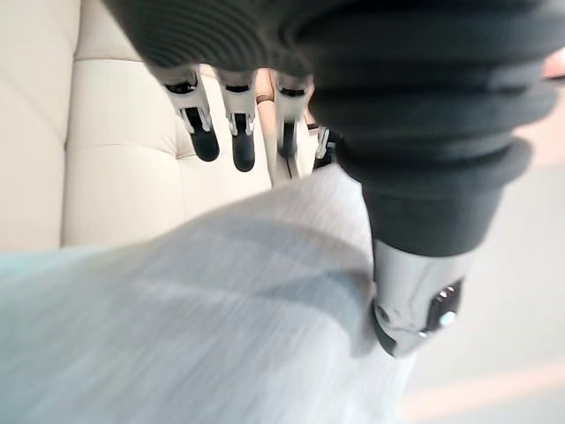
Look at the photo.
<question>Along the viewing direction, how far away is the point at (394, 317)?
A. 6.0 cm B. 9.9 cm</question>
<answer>B. 9.9 cm</answer>
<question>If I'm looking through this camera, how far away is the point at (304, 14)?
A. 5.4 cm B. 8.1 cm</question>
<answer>A. 5.4 cm</answer>
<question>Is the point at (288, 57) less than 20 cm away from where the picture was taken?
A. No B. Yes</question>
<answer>B. Yes</answer>
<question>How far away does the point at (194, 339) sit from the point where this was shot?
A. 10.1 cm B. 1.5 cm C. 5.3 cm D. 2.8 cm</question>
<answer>A. 10.1 cm</answer>
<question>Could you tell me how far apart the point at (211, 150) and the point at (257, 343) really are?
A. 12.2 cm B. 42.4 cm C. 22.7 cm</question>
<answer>A. 12.2 cm</answer>
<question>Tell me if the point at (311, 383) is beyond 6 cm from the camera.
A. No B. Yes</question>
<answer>B. Yes</answer>
